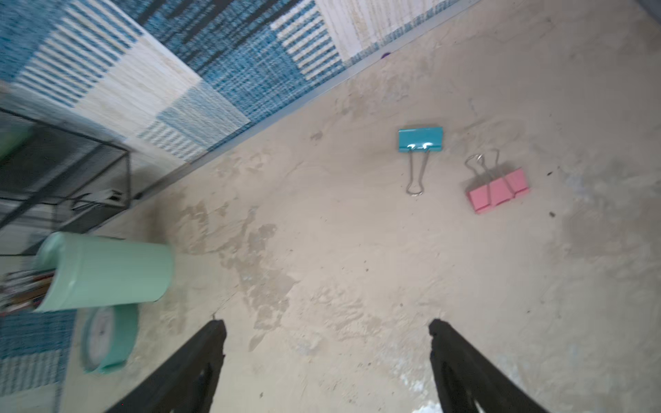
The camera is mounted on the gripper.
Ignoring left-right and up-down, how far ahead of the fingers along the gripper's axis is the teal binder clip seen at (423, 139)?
Approximately 22.8 cm.
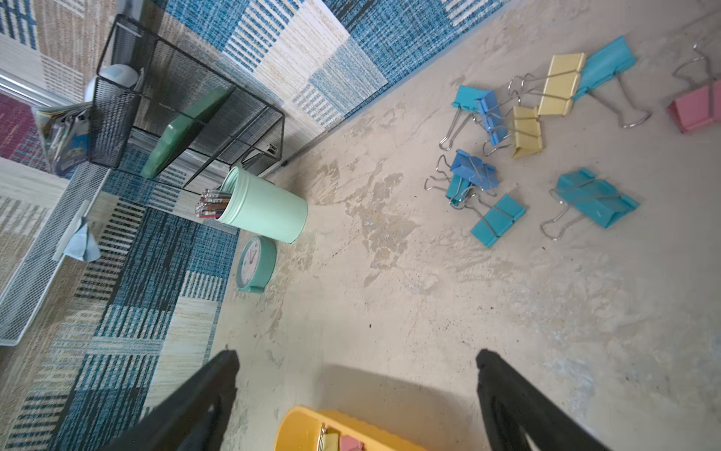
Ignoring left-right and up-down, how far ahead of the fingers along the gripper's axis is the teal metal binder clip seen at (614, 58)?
Approximately 21.6 cm.
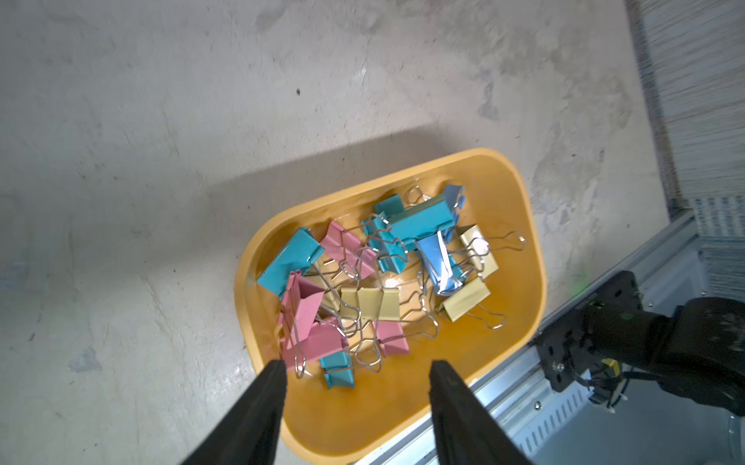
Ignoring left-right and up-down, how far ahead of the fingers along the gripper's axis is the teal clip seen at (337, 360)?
Approximately 7.9 cm.
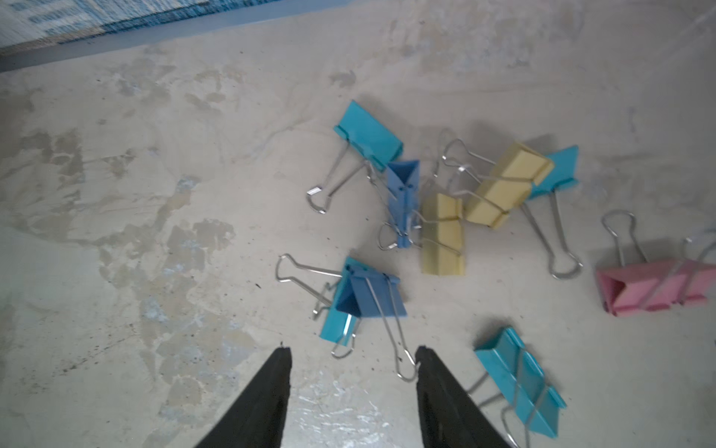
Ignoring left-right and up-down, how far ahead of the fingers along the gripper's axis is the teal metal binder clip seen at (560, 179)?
Approximately 10.5 cm.
